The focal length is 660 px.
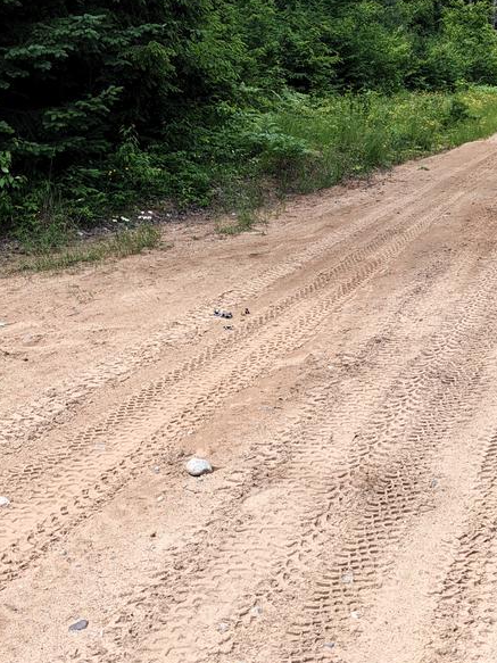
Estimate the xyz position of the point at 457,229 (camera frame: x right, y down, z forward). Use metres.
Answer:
(2.58, -1.26, 8.13)

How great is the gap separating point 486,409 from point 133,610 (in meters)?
2.42

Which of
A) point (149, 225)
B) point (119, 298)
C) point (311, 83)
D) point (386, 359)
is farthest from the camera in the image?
point (311, 83)

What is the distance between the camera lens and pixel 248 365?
474cm

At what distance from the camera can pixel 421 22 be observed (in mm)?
36230

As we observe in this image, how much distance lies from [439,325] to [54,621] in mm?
3723

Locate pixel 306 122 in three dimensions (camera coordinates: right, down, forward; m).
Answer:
(1.15, -4.13, 13.04)

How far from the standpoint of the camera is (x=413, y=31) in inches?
1242

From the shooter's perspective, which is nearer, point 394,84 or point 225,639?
point 225,639

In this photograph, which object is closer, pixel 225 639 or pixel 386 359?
pixel 225 639

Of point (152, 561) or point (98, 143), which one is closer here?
point (152, 561)

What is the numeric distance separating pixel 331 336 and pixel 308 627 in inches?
115

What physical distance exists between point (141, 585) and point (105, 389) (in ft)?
6.19

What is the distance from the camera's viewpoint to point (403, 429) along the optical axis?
12.6 ft

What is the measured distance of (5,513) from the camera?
323 centimetres

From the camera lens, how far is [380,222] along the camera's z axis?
8697 millimetres

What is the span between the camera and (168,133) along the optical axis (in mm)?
10414

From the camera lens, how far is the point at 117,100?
29.7 feet

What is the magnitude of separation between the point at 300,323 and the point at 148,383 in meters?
1.52

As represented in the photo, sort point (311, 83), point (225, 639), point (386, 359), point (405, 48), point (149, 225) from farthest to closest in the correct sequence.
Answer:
point (405, 48) → point (311, 83) → point (149, 225) → point (386, 359) → point (225, 639)

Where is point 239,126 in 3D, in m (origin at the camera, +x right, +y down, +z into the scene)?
(-0.16, -3.64, 11.75)

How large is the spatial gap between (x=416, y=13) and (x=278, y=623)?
126 feet

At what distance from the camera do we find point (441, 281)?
632cm
